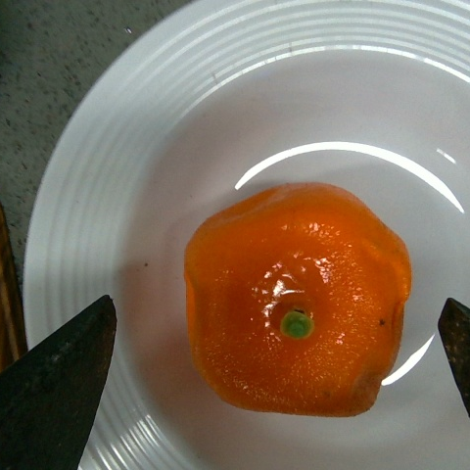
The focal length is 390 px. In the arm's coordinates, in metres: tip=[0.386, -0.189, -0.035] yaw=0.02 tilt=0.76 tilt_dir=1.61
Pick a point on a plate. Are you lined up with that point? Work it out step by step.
Plate: at (95, 195)
Where the gripper would land if lowered straight down: (276, 311)
Gap right in the image ≈ -0.060 m
Gap up in the image ≈ 0.041 m
Image right, in the arm's axes = (cos(yaw), sin(yaw)) = (cos(0.02), sin(0.02)) = (1.000, 0.020)
Image up, in the arm's axes = (-sin(yaw), cos(yaw)) = (-0.020, 1.000)
Move = gap right × image right + gap up × image up = -0.060 × (1.000, 0.020) + 0.041 × (-0.020, 1.000) = (-0.061, 0.040) m
Target = tip + move = (0.386, -0.189) + (-0.061, 0.040) = (0.325, -0.149) m
Length of the move = √((-0.061)² + 0.040²) = 0.073 m
Lined up (within 0.02 m)? 0.073 ≥ 0.02, so no
